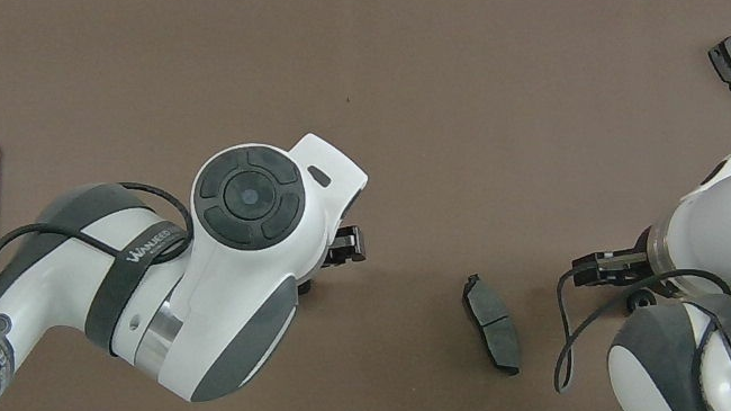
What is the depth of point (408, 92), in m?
0.903
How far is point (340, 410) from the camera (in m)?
0.856
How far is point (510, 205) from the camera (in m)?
0.890
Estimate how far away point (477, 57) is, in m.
0.913
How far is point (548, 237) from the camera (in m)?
0.885
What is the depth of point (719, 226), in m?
0.550
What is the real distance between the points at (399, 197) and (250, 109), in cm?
20.2
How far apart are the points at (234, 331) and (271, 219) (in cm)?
8.2
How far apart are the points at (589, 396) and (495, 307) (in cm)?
14.5
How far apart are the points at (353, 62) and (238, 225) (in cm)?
48.0
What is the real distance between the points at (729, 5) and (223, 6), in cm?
60.7
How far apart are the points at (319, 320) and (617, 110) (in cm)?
42.4
